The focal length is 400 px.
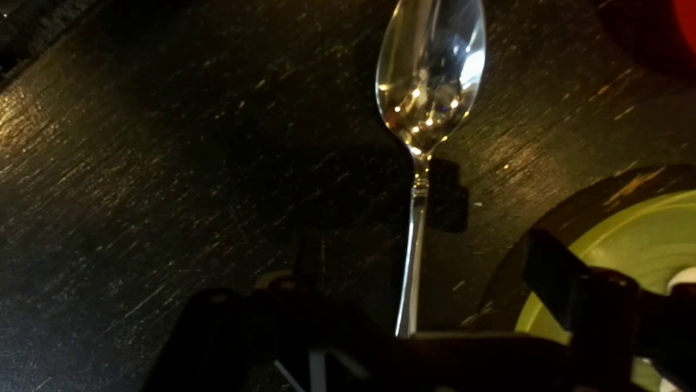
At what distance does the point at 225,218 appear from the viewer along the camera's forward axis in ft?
0.587

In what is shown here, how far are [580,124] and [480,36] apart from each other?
0.065 metres

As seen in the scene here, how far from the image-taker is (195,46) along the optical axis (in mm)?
157

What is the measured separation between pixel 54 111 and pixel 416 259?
16.7 cm

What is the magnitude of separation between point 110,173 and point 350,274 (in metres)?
0.114

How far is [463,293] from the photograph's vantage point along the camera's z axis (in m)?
0.203

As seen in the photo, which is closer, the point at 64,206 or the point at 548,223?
the point at 64,206

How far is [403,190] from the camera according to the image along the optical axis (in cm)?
18.3

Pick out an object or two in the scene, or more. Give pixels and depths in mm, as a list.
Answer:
- green plate [626, 239]: 200 mm
- silver spoon [415, 217]: 186 mm

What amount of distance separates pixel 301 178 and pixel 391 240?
0.172 ft

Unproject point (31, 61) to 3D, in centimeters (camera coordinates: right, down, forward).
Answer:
(-12.3, -5.3, 15.3)

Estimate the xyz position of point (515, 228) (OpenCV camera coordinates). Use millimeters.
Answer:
(80, 15, 195)

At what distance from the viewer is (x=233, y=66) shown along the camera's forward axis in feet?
0.527

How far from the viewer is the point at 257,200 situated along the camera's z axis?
0.584 feet

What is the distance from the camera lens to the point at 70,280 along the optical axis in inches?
7.13

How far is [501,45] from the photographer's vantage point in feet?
0.552

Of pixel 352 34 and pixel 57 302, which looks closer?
pixel 352 34

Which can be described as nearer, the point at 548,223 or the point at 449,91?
the point at 449,91
